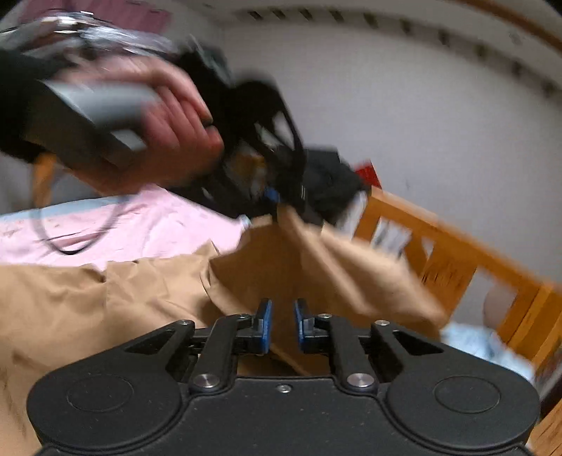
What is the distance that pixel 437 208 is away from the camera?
1708mm

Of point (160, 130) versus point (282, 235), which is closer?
point (160, 130)

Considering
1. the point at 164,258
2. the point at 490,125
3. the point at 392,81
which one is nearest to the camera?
the point at 164,258

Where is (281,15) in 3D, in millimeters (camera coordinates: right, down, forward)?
(-30, -2397, 2045)

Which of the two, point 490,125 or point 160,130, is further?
point 490,125

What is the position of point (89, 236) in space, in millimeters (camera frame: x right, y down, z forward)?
(-346, -7, 376)

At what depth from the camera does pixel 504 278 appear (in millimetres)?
427

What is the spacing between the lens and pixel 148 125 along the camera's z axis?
10.8cm

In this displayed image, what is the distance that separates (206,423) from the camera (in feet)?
0.137

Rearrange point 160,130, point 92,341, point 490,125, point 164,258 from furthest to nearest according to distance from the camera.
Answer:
point 490,125
point 164,258
point 92,341
point 160,130

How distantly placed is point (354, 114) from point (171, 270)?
2.015 metres

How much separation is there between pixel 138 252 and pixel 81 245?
0.354 ft

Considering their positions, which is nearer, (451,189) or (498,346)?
(498,346)

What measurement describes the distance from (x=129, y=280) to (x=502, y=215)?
2.166m

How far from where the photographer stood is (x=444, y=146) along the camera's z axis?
1.614 metres

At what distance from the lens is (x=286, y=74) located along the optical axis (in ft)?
6.989

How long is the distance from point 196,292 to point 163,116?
27.9cm

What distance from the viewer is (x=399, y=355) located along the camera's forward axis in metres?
0.063

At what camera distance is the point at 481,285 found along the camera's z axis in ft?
5.116

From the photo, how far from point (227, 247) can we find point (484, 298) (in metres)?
1.976

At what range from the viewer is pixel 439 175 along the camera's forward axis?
1.668 m

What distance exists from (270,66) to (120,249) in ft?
8.252

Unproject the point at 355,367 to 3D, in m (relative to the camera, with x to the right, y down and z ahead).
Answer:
(0.018, 0.032, 0.060)
